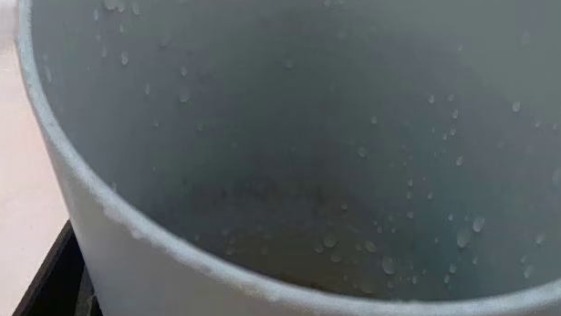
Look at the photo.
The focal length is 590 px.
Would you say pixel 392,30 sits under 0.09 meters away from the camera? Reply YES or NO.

NO

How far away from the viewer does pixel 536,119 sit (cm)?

9.5 centimeters

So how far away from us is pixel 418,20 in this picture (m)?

0.107 meters

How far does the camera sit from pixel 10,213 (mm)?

271 millimeters

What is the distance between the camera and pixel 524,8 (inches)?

3.8 inches

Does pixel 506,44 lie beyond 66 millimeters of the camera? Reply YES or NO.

YES

